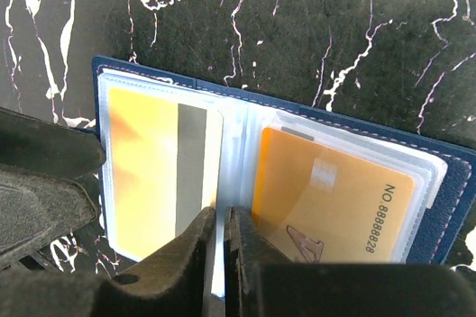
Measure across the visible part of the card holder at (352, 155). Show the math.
True span ≈ 14.1 cm
Edges: (107, 155), (454, 238)
Span in pixels = √((454 - 107)² + (238 - 155)²) = 357 px
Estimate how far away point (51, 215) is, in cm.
10.1
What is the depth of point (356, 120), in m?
0.115
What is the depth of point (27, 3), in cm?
17.8
